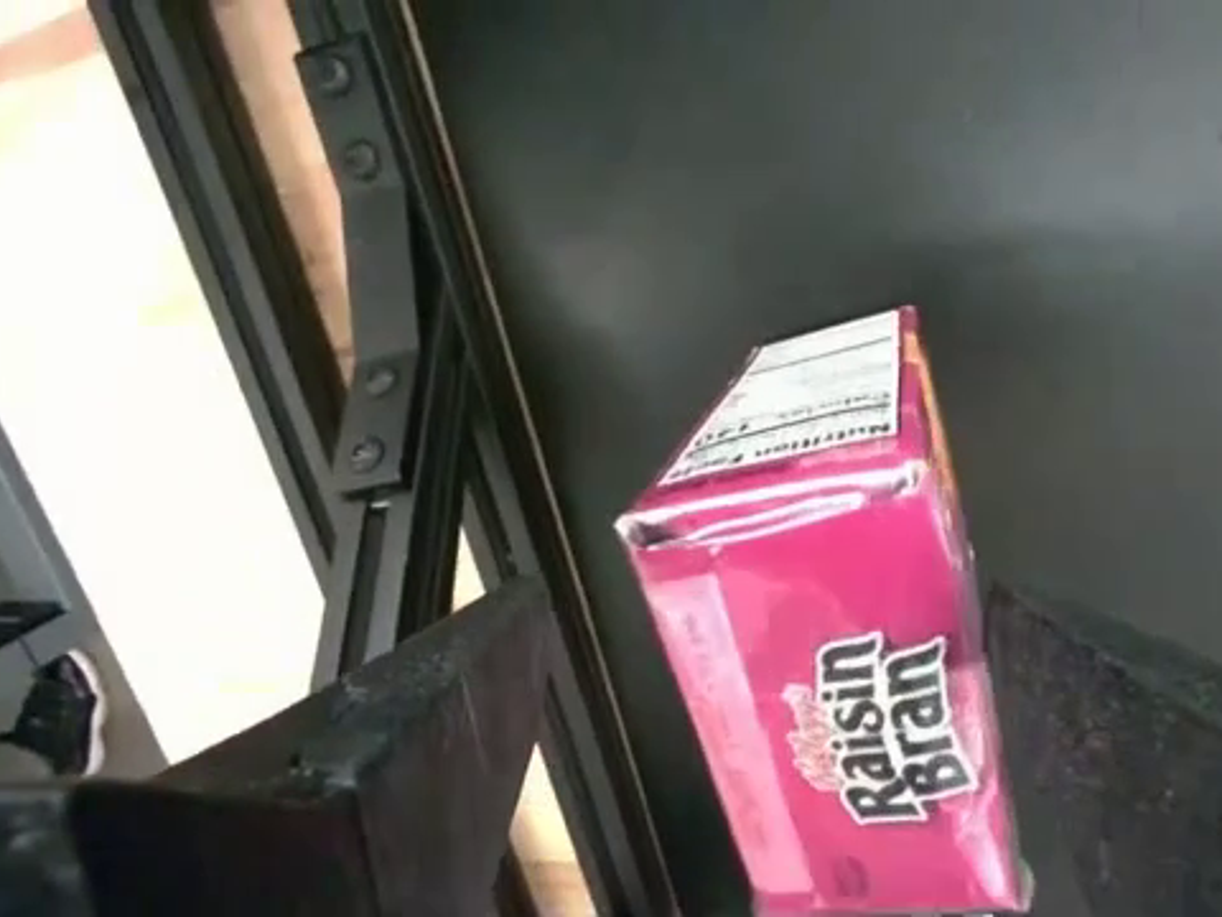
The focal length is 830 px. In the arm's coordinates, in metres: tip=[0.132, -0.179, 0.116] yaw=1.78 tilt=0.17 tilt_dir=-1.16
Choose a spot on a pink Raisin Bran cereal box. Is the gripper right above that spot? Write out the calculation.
Pink Raisin Bran cereal box: at (854, 640)
Spot straight below the gripper: (772, 598)
Gap right in the picture ≈ 0.011 m
Gap up in the picture ≈ -0.005 m
Picture right, in the arm's axes = (cos(yaw), sin(yaw)) = (cos(1.78), sin(1.78)) = (-0.208, 0.978)
Picture up, in the arm's axes = (-sin(yaw), cos(yaw)) = (-0.978, -0.208)
Move = gap right · picture right + gap up · picture up = 0.011 · (-0.208, 0.978) + (-0.005) · (-0.978, -0.208) = (0.003, 0.012) m
New position = tip + move = (0.132, -0.179) + (0.003, 0.012) = (0.135, -0.167) m
Distance to move = √(0.003² + 0.012²) = 0.012 m
Lined up (within 0.02 m)? 0.012 < 0.02, so yes
